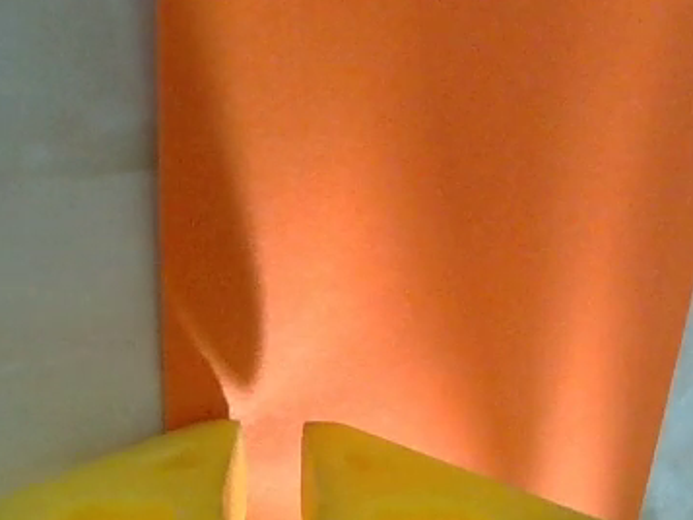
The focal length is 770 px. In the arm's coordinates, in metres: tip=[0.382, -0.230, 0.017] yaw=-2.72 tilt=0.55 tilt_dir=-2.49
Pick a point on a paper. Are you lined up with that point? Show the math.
Paper: pixel (453, 96)
Where the gripper would land: (263, 448)
Error right in the image ≈ 0.025 m
Error up in the image ≈ 0.043 m
Image right, in the arm's axes = (cos(yaw), sin(yaw)) = (cos(-2.72), sin(-2.72)) = (-0.912, -0.409)
Image up, in the arm's axes = (-sin(yaw), cos(yaw)) = (0.409, -0.912)
Move = error right * image right + error up * image up = 0.025 * (-0.912, -0.409) + 0.043 * (0.409, -0.912) = (-0.005, -0.049) m
New position = tip + move = (0.382, -0.230) + (-0.005, -0.049) = (0.377, -0.279) m
Distance to move = sqrt((-0.005)^2 + (-0.049)^2) = 0.049 m
Lined up (within 0.02 m)? 0.049 >= 0.02, so no
